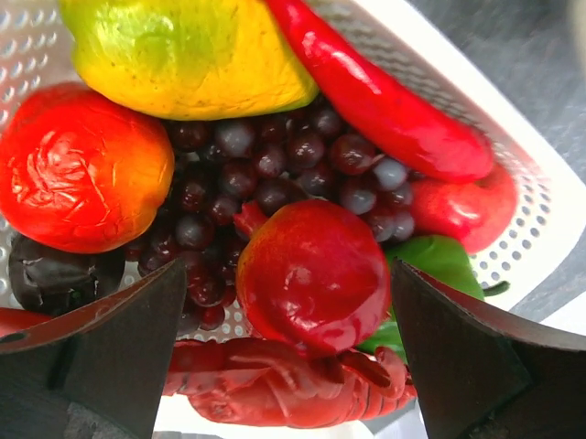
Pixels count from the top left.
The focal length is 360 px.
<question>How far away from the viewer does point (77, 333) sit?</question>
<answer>It's roughly 7.7 centimetres from the lens.</answer>
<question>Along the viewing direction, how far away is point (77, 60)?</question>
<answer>The depth is 12.7 centimetres.</answer>
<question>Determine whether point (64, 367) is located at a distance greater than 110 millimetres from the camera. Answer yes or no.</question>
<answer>No.</answer>
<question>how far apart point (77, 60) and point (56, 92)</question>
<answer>Estimated: 2.3 centimetres.</answer>
